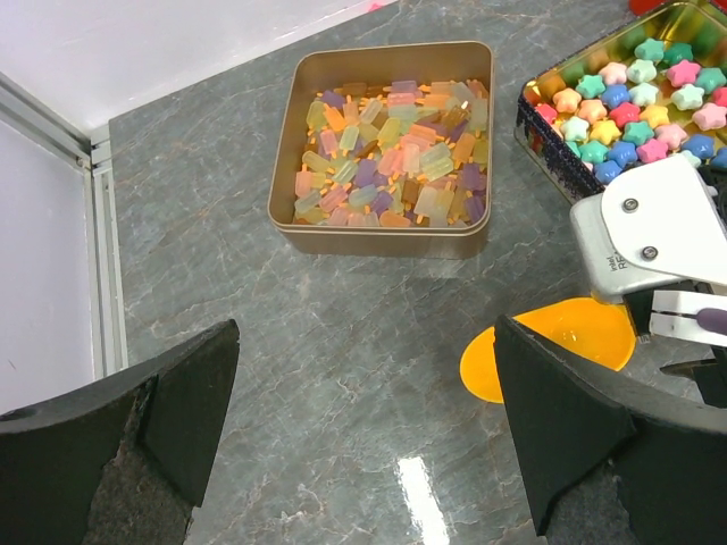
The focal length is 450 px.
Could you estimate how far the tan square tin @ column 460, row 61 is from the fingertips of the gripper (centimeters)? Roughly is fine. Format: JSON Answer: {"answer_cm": 35}
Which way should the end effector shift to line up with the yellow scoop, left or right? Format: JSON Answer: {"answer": "right"}
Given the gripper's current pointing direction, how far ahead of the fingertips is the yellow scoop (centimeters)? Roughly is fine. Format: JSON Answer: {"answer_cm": 9}
